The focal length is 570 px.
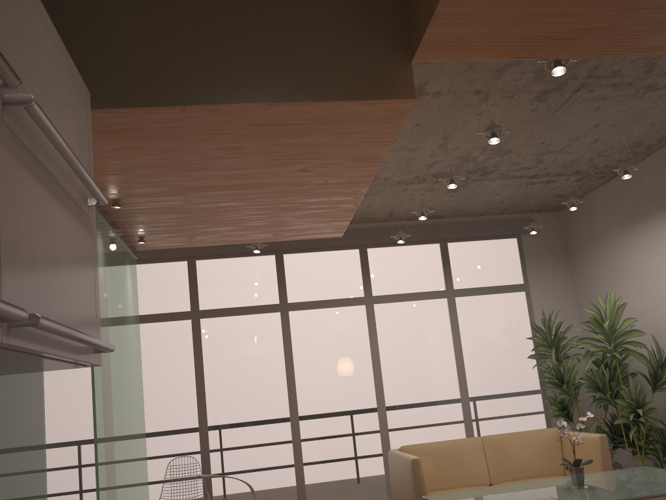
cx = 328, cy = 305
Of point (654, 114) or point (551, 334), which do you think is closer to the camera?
point (654, 114)

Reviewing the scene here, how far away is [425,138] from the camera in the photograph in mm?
4777

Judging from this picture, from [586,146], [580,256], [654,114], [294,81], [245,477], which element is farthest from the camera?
[580,256]

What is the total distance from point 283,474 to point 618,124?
4.79m

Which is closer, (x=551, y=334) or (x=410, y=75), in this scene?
(x=410, y=75)

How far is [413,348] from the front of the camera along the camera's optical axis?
685 centimetres

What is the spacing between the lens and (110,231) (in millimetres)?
3578

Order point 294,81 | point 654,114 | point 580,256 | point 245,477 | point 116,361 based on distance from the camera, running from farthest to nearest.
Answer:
1. point 580,256
2. point 245,477
3. point 654,114
4. point 116,361
5. point 294,81

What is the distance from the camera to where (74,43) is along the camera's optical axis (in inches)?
91.9

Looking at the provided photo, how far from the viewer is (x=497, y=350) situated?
6.98 m

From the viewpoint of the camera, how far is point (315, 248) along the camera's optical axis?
689cm

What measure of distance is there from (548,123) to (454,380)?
3.21m

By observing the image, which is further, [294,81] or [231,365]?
[231,365]

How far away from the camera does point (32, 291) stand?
1.02 m

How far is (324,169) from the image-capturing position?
317cm

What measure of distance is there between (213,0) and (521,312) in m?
5.64

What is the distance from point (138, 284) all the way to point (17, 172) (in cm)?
580

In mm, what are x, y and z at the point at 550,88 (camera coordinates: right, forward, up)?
(1600, 4140, 1568)

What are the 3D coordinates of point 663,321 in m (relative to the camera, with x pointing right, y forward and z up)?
(3.35, 5.73, -0.16)

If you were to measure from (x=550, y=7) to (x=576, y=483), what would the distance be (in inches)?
123

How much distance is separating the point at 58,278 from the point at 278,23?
1.77m

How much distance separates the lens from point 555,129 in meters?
4.87

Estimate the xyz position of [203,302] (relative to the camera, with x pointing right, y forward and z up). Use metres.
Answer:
(-1.45, 6.62, 0.04)
